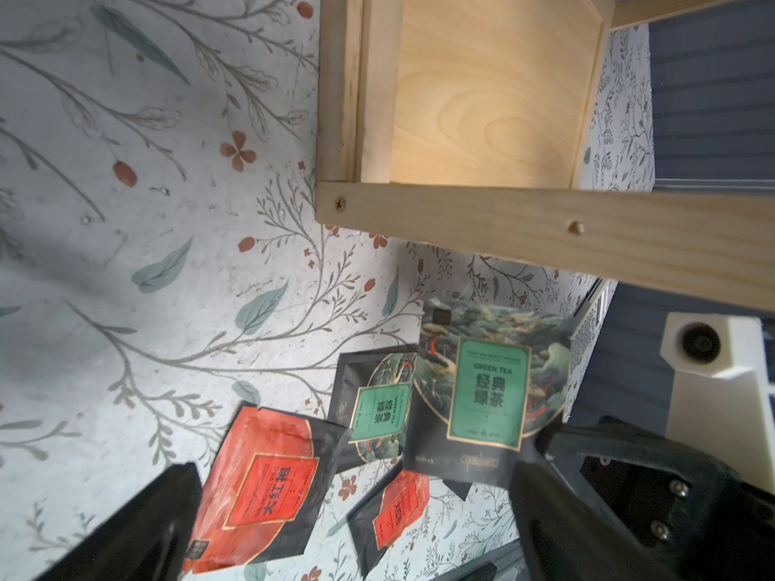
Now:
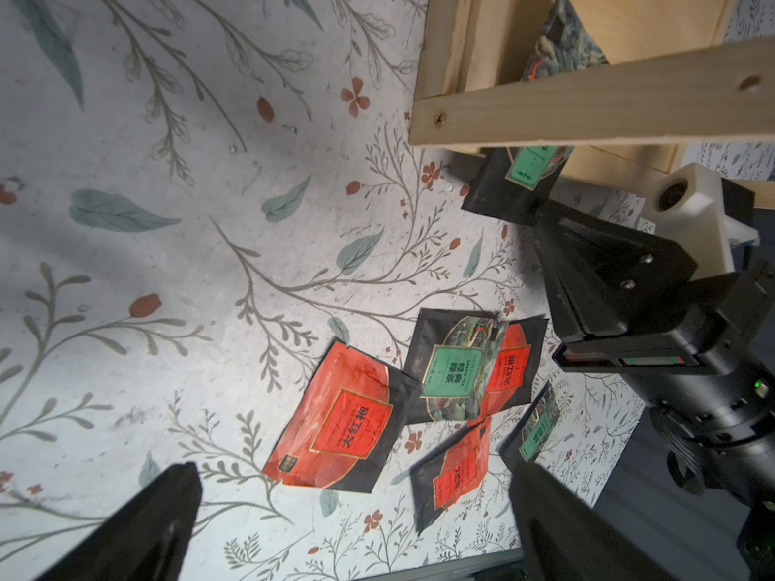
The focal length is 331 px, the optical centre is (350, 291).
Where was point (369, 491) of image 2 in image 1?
[302, 551]
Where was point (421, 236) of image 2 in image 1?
[332, 283]
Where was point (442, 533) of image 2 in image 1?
[389, 569]
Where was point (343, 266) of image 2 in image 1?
[244, 326]
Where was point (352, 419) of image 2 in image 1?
[272, 484]
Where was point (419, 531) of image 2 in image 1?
[365, 574]
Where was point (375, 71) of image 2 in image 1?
[259, 123]
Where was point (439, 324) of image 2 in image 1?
[361, 367]
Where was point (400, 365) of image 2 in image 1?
[324, 415]
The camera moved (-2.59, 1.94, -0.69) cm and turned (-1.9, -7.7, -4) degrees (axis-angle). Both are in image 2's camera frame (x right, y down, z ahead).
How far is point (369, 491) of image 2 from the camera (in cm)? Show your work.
Same point in image 1: (302, 551)
Lens distortion: small, but non-square pixels can throw off triangulation
Depth by eye ≈ 23.0 cm
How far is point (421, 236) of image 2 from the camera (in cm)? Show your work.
Same point in image 1: (332, 283)
Lens distortion: small
Without the rotation = (332, 283) rotated by (1.9, 7.7, 4) degrees = (378, 272)
Shift in x = 378 - 421 = -43 px
Pixels from centre = 378 - 350 = 28 px
Depth = (focal length * move right - pixels from centre * move ahead) / shift = (331 * (-2.59) - 28 * (-0.69)) / (-43) = (-857.29 - (-19.32)) / (-43) = -837.97 / (-43) = 19.5 cm
